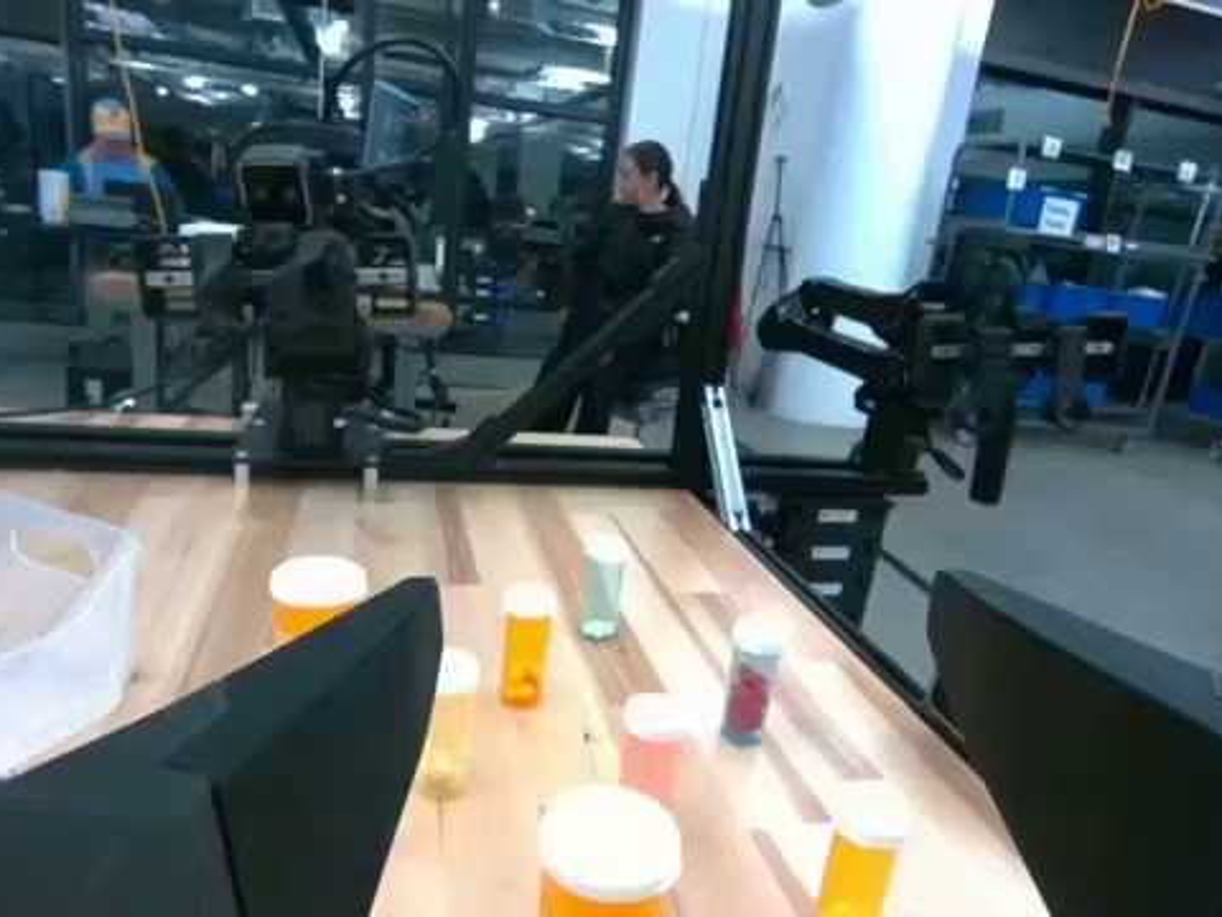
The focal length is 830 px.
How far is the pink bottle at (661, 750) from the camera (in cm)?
34.0
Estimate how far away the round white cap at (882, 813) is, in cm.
29.1
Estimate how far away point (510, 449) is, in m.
0.828
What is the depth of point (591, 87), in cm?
427.2
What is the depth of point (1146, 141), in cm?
445.9
